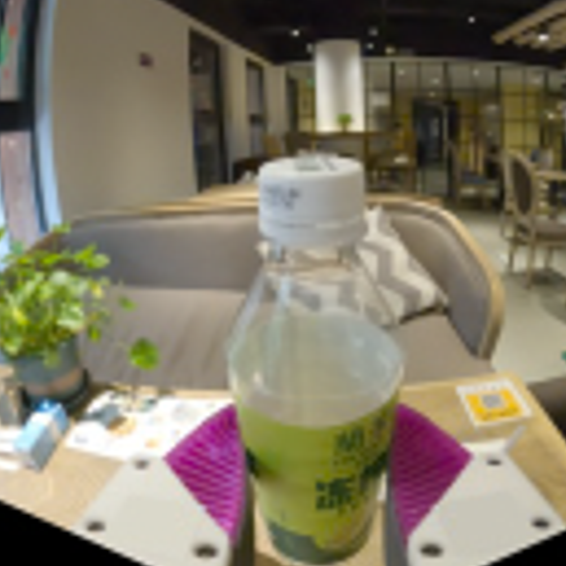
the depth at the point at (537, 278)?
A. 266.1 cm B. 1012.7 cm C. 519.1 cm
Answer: A.
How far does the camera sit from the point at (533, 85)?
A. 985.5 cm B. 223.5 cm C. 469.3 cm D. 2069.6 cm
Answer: C.
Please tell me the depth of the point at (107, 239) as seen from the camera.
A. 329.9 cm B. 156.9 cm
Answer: B.
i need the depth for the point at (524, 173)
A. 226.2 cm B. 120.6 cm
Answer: A.
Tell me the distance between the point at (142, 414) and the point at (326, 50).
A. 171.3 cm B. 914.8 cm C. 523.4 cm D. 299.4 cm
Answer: C.
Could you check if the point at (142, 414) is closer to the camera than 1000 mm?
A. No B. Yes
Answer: B.
